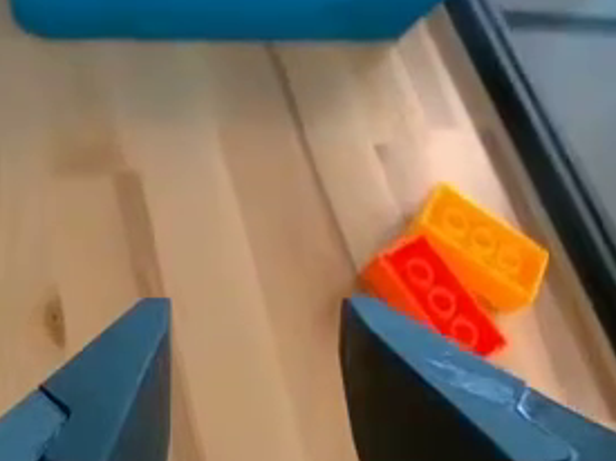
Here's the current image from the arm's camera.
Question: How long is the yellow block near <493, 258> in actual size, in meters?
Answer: About 0.065 meters, I think.

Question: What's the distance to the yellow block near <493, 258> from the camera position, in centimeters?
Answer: About 35.1 centimeters from the camera.

